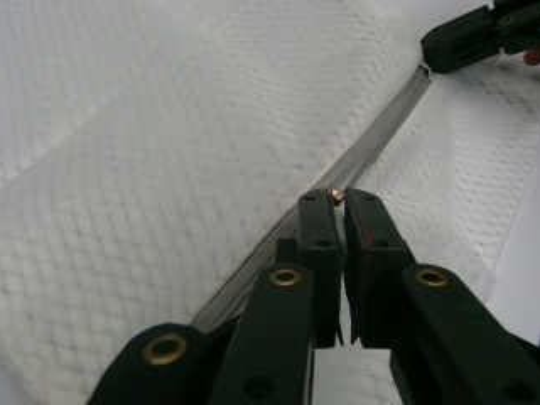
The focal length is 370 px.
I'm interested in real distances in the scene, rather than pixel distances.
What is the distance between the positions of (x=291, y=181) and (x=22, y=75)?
0.151m

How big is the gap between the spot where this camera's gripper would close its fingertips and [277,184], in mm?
65

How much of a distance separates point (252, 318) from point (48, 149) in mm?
165

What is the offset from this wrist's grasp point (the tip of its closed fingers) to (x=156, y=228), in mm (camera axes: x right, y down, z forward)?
(-68, 4, 51)

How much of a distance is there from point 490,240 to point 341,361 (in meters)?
0.101

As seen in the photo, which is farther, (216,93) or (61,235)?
(216,93)

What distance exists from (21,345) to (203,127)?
118 mm

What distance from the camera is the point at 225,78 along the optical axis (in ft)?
0.686

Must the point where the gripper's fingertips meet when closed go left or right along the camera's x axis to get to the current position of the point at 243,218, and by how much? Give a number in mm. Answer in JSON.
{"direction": "left", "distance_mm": 31}

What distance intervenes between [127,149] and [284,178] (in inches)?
3.04

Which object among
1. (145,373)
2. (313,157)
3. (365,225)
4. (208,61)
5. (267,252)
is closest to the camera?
(145,373)

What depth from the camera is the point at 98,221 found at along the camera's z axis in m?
0.163

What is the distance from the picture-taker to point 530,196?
193 mm

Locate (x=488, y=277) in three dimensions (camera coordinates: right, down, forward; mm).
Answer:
(106, 36, 168)

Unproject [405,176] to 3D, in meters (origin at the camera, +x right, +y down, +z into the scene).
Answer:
(0.072, -0.014, 0.187)

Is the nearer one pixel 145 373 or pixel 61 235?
pixel 145 373

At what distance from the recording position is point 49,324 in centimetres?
14.5

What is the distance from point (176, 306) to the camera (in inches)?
5.55

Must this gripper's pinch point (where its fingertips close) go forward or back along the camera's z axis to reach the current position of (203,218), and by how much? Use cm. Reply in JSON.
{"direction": "forward", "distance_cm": 5.5}

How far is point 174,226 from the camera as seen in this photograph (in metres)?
0.165

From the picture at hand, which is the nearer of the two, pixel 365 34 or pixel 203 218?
pixel 203 218

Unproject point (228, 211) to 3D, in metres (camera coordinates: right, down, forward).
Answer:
(-0.018, 0.004, 0.168)

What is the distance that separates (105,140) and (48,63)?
0.062 meters

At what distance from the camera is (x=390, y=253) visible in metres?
0.076

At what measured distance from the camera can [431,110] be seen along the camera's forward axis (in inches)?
8.27

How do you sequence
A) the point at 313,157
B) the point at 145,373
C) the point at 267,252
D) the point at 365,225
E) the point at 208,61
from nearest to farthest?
the point at 145,373 → the point at 365,225 → the point at 267,252 → the point at 313,157 → the point at 208,61

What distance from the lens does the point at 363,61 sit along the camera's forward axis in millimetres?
209
